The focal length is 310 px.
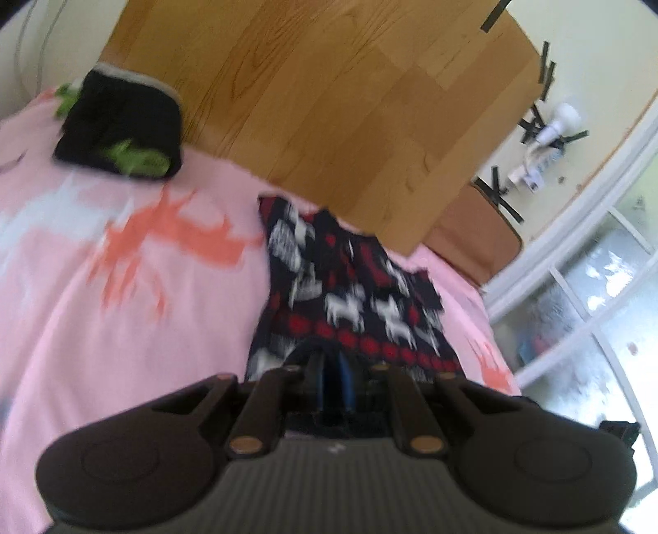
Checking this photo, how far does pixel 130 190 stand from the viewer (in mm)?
288

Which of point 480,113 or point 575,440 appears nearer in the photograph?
point 575,440

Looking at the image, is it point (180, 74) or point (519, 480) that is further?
point (180, 74)

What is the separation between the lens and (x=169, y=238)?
0.286 metres

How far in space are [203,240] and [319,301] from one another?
0.155 meters

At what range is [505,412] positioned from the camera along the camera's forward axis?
64mm

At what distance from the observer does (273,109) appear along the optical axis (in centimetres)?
45.8

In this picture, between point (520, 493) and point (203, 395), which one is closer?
point (520, 493)

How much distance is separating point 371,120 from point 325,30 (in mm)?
189

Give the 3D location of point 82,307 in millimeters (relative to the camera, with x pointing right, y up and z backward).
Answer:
(-196, -22, -176)

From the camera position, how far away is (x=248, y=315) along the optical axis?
29.4cm

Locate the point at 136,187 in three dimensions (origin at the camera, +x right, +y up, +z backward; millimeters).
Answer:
(-237, 109, -298)

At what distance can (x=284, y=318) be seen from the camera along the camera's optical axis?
312 millimetres

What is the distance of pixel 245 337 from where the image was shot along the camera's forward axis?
274 millimetres

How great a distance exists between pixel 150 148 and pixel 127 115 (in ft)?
0.196

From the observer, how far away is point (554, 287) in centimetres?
75.6

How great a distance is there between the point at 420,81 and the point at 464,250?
0.468m

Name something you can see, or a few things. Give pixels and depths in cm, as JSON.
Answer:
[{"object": "white packet", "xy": [531, 173], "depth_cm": 64.5}]
